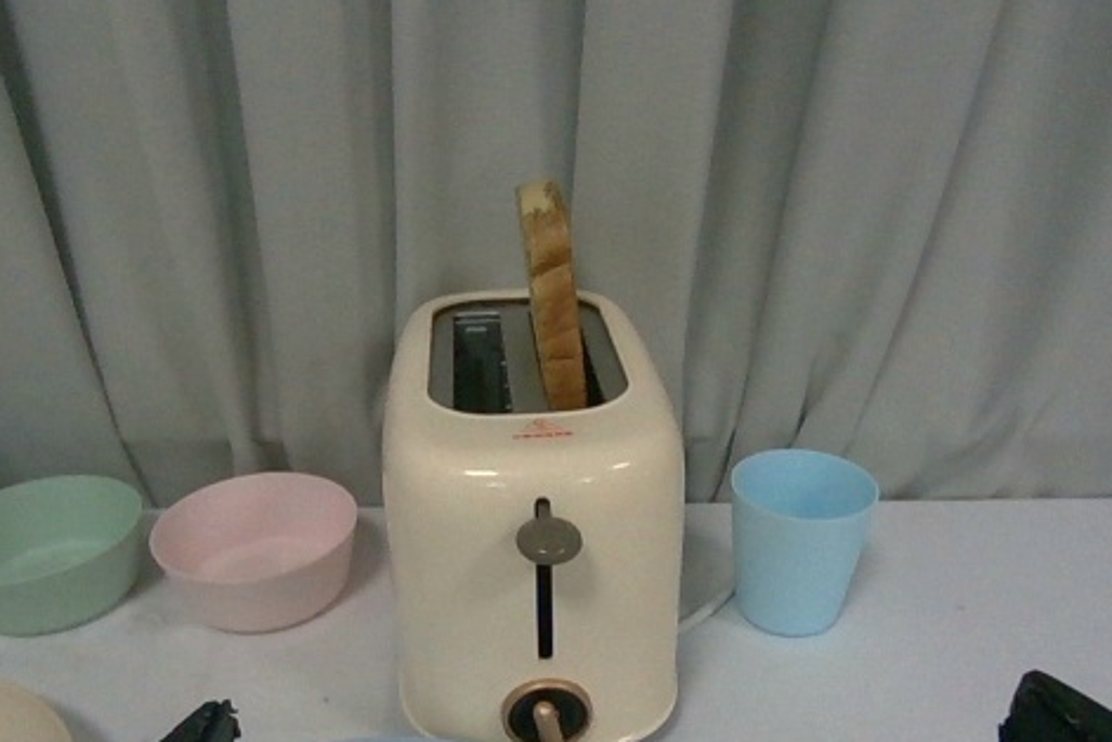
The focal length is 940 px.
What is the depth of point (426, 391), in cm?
41.2
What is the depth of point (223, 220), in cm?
51.5
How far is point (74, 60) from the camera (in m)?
0.477
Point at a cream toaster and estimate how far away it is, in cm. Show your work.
Location: (534, 518)
Edge pixels: (388, 524), (681, 524)
Apparent span = 681 - 388 = 293 px
Physical span: about 12.0 cm
Depth = focal length * physical span / apparent span = 940 * 12.0 / 293 = 38.5 cm
